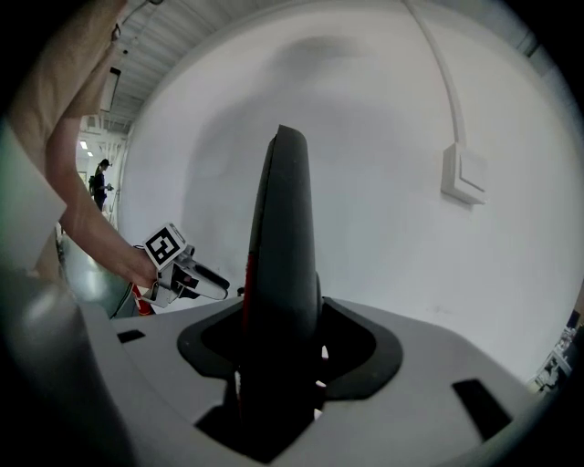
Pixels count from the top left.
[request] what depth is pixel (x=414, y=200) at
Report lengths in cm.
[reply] 19.1 centimeters
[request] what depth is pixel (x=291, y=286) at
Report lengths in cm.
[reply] 8.0 centimeters
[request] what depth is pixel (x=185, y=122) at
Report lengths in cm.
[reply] 42.1 centimeters
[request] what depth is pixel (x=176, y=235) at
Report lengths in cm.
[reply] 20.7 centimeters
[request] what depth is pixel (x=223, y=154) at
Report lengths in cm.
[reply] 33.9 centimeters
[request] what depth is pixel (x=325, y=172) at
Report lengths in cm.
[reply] 24.7 centimeters
